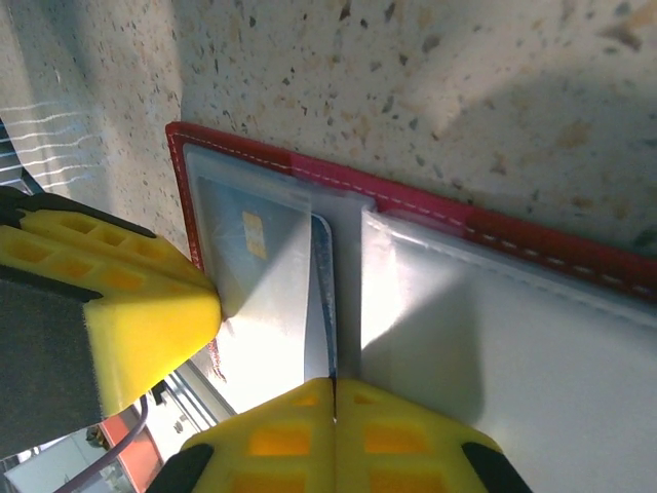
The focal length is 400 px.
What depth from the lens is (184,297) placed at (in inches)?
4.49

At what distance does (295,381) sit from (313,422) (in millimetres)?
41

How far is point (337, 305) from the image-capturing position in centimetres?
8.4

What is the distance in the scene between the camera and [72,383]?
0.100m

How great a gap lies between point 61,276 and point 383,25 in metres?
0.093

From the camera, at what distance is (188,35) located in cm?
10.0

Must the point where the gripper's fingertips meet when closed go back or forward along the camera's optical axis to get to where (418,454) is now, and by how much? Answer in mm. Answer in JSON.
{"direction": "back", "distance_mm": 33}

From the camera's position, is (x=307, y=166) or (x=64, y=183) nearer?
(x=307, y=166)

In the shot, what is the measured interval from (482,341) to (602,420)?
1.7 centimetres

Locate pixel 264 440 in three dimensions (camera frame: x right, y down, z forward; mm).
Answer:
(-12, 33, 71)

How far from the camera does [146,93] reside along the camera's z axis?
0.436 ft

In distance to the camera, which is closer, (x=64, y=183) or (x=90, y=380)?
(x=90, y=380)

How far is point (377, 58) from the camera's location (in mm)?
63

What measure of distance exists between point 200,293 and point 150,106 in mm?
67

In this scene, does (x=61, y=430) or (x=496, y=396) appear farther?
(x=61, y=430)

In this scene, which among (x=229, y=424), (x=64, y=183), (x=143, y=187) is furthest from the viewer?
(x=64, y=183)

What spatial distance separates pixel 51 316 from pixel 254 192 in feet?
0.183

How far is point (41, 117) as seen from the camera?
0.925ft

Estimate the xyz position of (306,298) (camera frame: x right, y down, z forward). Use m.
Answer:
(-0.005, 0.011, 0.091)

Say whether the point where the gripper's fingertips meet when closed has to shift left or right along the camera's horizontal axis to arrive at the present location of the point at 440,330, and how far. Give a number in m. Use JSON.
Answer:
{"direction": "right", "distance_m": 0.017}

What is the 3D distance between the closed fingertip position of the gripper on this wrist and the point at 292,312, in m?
0.023

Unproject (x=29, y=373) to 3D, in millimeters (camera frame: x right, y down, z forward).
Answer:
(-74, 30, 97)

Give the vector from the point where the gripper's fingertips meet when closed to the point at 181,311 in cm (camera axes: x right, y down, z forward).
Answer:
(-4.3, -1.7, 2.0)

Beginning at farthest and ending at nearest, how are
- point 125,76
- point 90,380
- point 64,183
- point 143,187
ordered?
point 64,183
point 143,187
point 125,76
point 90,380

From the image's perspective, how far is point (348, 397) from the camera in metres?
0.079

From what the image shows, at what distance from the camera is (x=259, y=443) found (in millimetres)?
70
